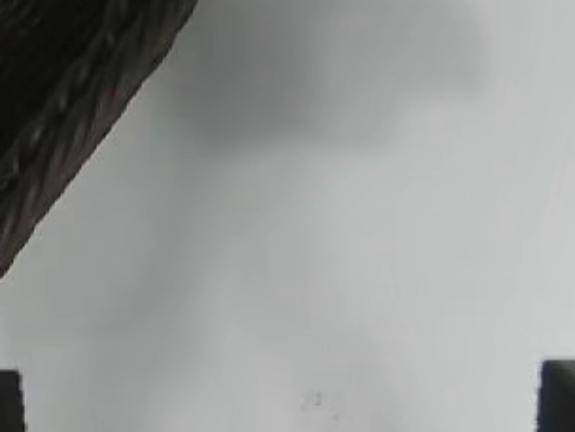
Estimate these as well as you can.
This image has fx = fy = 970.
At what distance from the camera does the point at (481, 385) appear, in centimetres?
30.2 cm

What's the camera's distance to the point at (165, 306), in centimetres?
32.5 cm

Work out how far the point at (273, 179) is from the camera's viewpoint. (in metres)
0.316 m

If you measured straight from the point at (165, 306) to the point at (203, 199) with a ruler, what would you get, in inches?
1.5 in

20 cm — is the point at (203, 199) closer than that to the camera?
no

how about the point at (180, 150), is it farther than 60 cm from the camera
no

